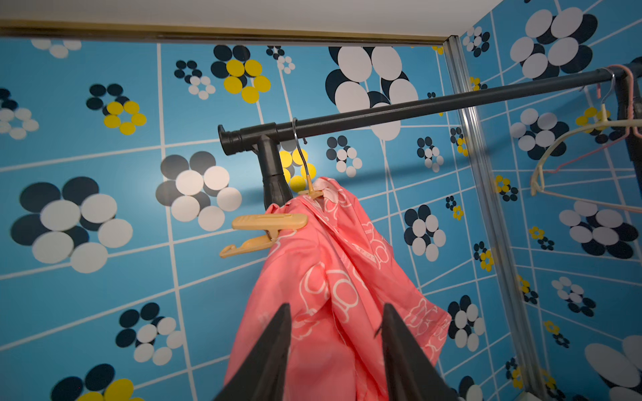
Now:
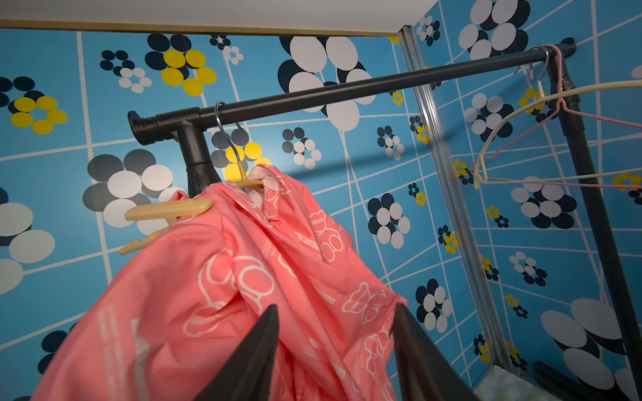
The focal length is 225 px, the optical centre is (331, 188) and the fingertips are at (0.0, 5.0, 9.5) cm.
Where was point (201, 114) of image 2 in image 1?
[278, 129]
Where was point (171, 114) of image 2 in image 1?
[253, 128]
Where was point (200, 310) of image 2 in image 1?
[300, 316]
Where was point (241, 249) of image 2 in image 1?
[334, 263]
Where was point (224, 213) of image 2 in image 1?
[317, 228]
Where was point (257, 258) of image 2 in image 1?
[345, 272]
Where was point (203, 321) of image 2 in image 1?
[297, 325]
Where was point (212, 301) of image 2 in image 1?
[308, 308]
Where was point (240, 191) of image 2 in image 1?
[314, 205]
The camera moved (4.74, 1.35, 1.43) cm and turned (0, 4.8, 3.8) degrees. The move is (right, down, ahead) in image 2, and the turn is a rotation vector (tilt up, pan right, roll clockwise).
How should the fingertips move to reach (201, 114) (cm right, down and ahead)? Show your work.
Same point in image 1: (278, 129)
Lens distortion: small
Without the rotation = (278, 129) rotated by (0, -4.8, -3.8) degrees = (254, 132)
Shift in x = 254 − 201 = 53 px
Pixels from centre = 254 − 331 = -77 px
Depth = (focal length × move right − pixels from centre × move ahead) / shift = (225 × 4.74 − (-77) × 1.43) / 53 = (1066.5 − (-110.11)) / 53 = 1176.61 / 53 = 22.2 cm
Right of the camera ≈ -12.9 cm
Down from the camera ≈ -6.9 cm
Offset = (right, down, depth) − fingertips = (-12.9, -6.9, 22.2) − (0.0, 5.0, 9.5) = (-12.9, -11.9, 12.7) cm
Between the fingers? no
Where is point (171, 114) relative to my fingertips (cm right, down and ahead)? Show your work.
Same point in image 1: (253, 128)
Lens distortion: small
Without the rotation = (253, 128) rotated by (0, -4.8, -3.8) degrees = (227, 132)
Shift in x = 227 − 171 = 56 px
Pixels from centre = 227 − 331 = -104 px
Depth = (focal length × move right − pixels from centre × move ahead) / shift = (225 × 4.74 − (-104) × 1.43) / 56 = (1066.5 − (-148.72)) / 56 = 1215.22 / 56 = 21.7 cm
Right of the camera ≈ -15.5 cm
Down from the camera ≈ -6.8 cm
Offset = (right, down, depth) − fingertips = (-15.5, -6.8, 21.7) − (0.0, 5.0, 9.5) = (-15.5, -11.8, 12.2) cm
Between the fingers? no
